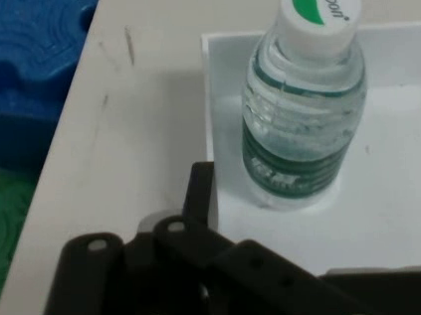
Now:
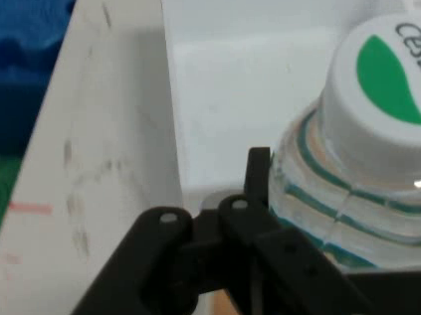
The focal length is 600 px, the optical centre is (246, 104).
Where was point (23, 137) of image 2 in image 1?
[29, 155]
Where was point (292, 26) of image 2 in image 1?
[377, 82]
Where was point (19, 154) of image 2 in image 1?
[25, 168]
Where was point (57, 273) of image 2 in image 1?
out of view
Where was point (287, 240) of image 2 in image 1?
on the gripper
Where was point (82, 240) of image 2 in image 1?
out of view
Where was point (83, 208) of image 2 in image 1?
out of view
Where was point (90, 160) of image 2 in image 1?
hidden
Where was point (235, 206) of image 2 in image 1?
on the gripper
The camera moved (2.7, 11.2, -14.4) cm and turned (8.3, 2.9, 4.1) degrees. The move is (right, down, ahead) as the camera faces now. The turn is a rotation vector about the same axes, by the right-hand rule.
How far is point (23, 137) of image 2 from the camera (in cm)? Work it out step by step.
In image 1: (29, 155)
Lens distortion: small
With the camera's turn undone = (29, 155) rotated by (-8.3, -2.9, -4.1) degrees = (-4, 264)
Parallax in y = 264 - 137 = 127 px
Pixels from centre = 264 - 104 = 160 px
Depth = (focal length · move down - pixels from centre · move ahead) / parallax = (600 · 11.2 - 160 · (-14.4)) / 127 = (6720 - (-2304)) / 127 = 9024 / 127 = 71.1 cm
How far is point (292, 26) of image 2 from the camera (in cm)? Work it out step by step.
In image 1: (377, 82)
Lens distortion: small
With the camera's turn undone = (377, 82) rotated by (-8.3, -2.9, -4.1) degrees = (347, 161)
Parallax in y = 161 - 26 = 135 px
Pixels from centre = 161 - 104 = 57 px
Depth = (focal length · move down - pixels from centre · move ahead) / parallax = (600 · 11.2 - 57 · (-14.4)) / 135 = (6720 - (-820.8)) / 135 = 7540.8 / 135 = 55.9 cm
